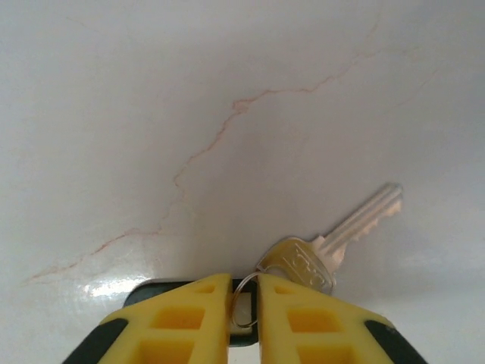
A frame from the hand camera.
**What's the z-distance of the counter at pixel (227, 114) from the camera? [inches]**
3.3 inches

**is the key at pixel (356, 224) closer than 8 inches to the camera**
yes

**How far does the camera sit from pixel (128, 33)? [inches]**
3.1 inches

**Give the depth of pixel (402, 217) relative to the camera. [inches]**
3.7 inches

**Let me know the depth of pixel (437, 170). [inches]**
3.6 inches

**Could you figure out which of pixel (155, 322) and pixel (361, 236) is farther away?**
pixel (361, 236)

